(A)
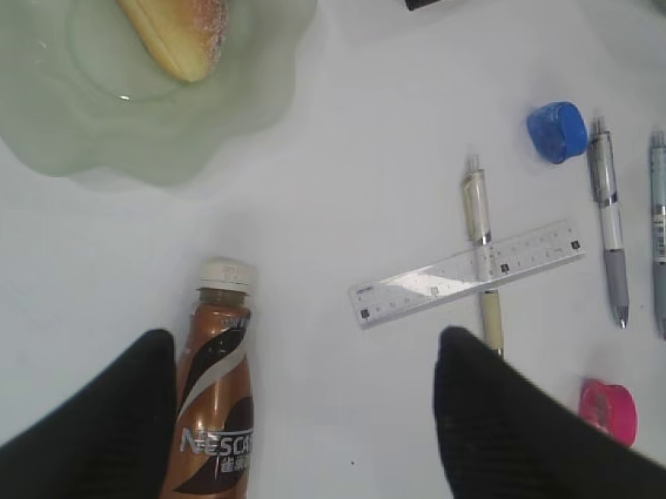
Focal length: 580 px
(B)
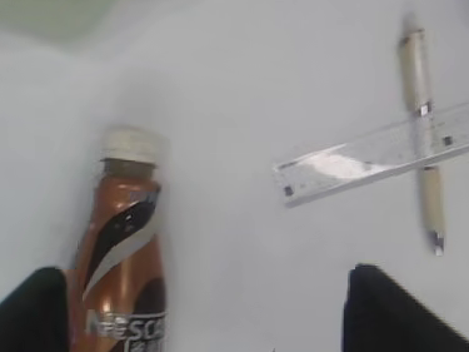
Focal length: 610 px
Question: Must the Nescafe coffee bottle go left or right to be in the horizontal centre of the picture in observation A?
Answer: Right

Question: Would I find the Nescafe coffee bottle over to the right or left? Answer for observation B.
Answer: Left

